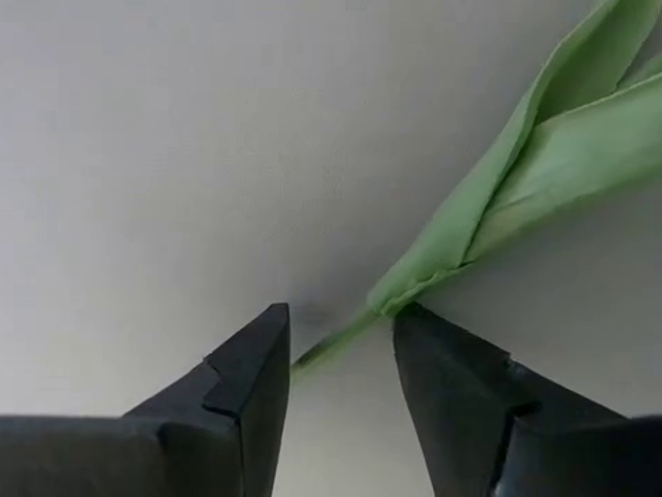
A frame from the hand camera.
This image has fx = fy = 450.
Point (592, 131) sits 8.4 cm from the camera.
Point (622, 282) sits 10.0 cm from the camera.
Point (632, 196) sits 9.6 cm from the camera.
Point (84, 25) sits 10.6 cm from the camera.
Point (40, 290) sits 12.0 cm from the camera.
